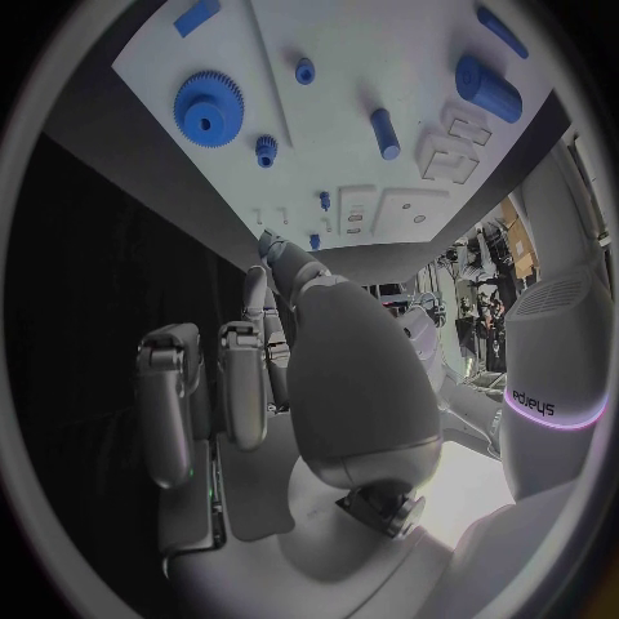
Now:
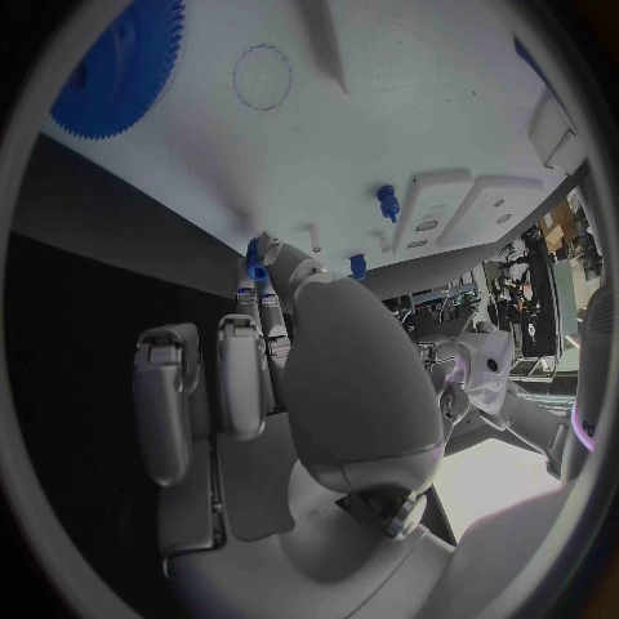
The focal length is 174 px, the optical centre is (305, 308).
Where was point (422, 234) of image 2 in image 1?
[354, 223]
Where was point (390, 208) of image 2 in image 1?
[325, 203]
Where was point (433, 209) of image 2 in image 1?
[355, 207]
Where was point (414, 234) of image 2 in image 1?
[348, 223]
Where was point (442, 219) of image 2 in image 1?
[365, 215]
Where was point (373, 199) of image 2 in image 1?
[317, 198]
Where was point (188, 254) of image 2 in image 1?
[210, 214]
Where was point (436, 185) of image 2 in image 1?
[351, 193]
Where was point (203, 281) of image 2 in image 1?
[210, 237]
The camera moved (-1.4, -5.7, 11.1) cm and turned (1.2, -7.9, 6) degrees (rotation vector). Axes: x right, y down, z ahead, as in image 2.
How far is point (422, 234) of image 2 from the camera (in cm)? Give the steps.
Match in image 1: (354, 223)
Lens distortion: too large to triangulate
Depth by eye ≈ 14.8 cm
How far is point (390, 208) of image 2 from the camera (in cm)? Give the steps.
Match in image 1: (325, 203)
Lens distortion: too large to triangulate
Depth by eye ≈ 10.1 cm
